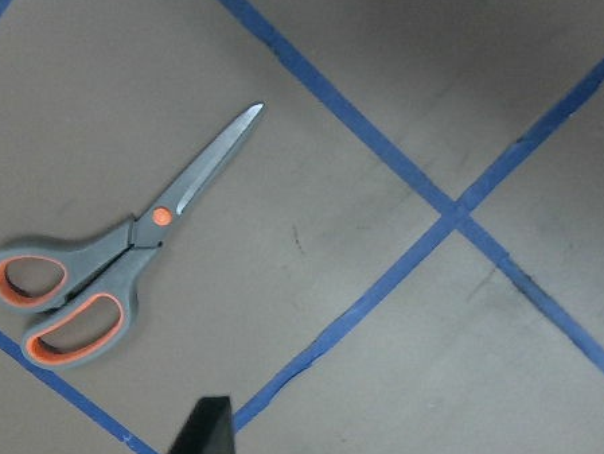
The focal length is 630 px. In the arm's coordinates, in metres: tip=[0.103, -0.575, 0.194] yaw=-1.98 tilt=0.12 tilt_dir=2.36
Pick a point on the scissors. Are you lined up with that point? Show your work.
Scissors: at (98, 270)
Where the gripper would land: (421, 214)
Gap right in the picture ~ -0.174 m
Gap up in the picture ~ -0.029 m
Picture right, in the arm's axes = (cos(yaw), sin(yaw)) = (cos(-1.98), sin(-1.98)) = (-0.398, -0.917)
Picture up, in the arm's axes = (-sin(yaw), cos(yaw)) = (0.917, -0.398)
Move = gap right * picture right + gap up * picture up = -0.174 * (-0.398, -0.917) + (-0.029) * (0.917, -0.398) = (0.043, 0.171) m
New position = tip + move = (0.103, -0.575) + (0.043, 0.171) = (0.146, -0.404) m
Distance to move = sqrt(0.043**2 + 0.171**2) = 0.176 m
Lined up (within 0.02 m)? 0.176 >= 0.02, so no
